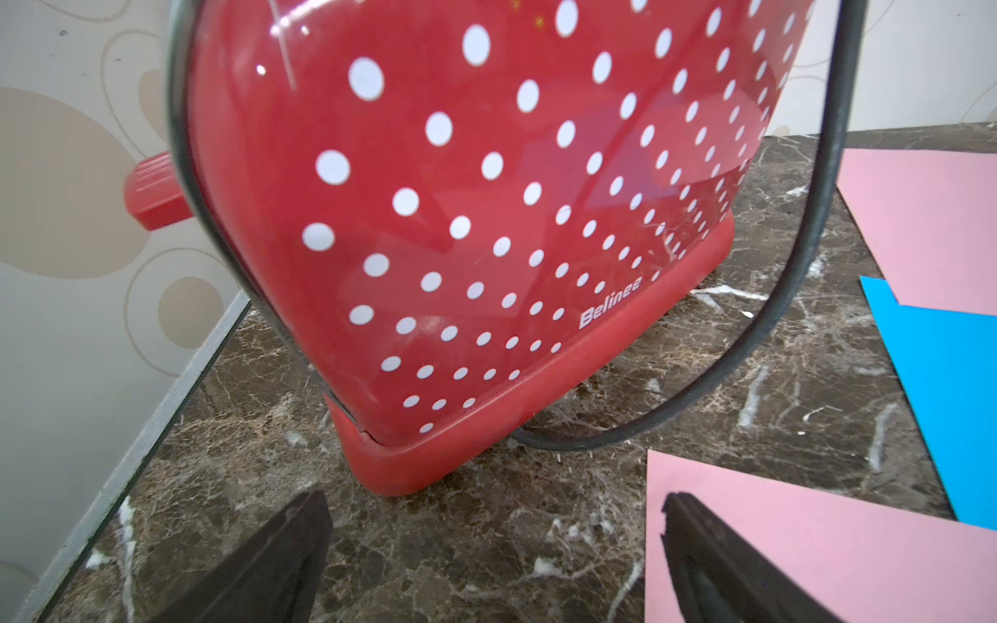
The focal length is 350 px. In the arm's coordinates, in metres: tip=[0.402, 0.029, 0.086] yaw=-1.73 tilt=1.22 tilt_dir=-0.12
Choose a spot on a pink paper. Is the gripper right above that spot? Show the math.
Pink paper: pixel (884, 563)
Spot straight below the gripper: (513, 564)
Error right in the image ~ 0.152 m
Error up in the image ~ -0.003 m
Image right, in the arm's axes = (cos(yaw), sin(yaw)) = (cos(-1.73), sin(-1.73)) = (-0.159, -0.987)
Image up, in the arm's axes = (-sin(yaw), cos(yaw)) = (0.987, -0.159)
Move = error right * image right + error up * image up = 0.152 * (-0.159, -0.987) + (-0.003) * (0.987, -0.159) = (-0.027, -0.150) m
Goal = tip + move = (0.402, 0.029) + (-0.027, -0.150) = (0.375, -0.121) m
Length of the move = sqrt((-0.027)**2 + (-0.150)**2) = 0.152 m
Lined up (within 0.02 m)? 0.152 >= 0.02, so no
